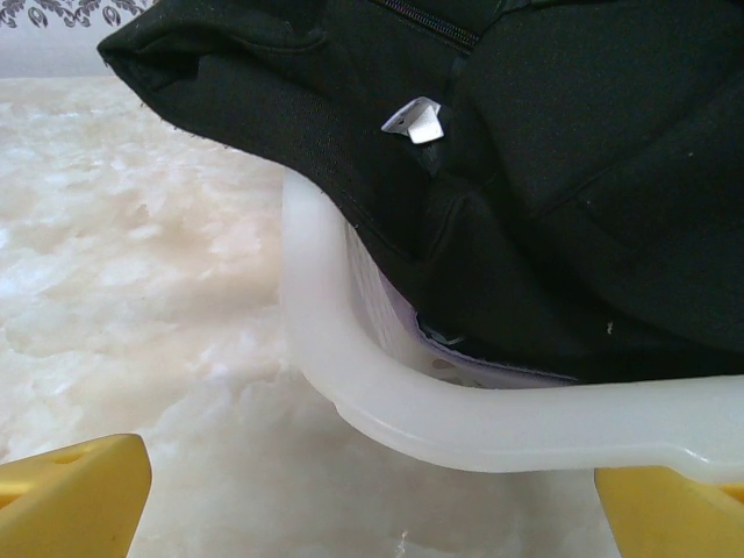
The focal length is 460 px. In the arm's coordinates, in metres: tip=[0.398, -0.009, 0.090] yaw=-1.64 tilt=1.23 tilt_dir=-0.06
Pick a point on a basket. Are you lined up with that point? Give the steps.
Basket: at (465, 426)
Where the gripper would land if lowered straight down: (375, 456)
Offset right in the image ≈ 0.014 m
Offset up in the image ≈ -0.007 m (measured in the arm's xy plane; from this camera angle, the point appears above the landing spot)
Image right, in the arm's axes = (cos(yaw), sin(yaw)) = (cos(-1.64), sin(-1.64)) = (-0.069, -0.998)
Image up, in the arm's axes = (-sin(yaw), cos(yaw)) = (0.998, -0.069)
Move = offset right * image right + offset up * image up = 0.014 * (-0.069, -0.998) + (-0.007) * (0.998, -0.069) = (-0.008, -0.013) m
Goal = tip + move = (0.398, -0.009) + (-0.008, -0.013) = (0.390, -0.022) m
Distance to move = sqrt((-0.008)^2 + (-0.013)^2) = 0.015 m
Lined up (within 0.02 m)? 0.015 < 0.02, so yes
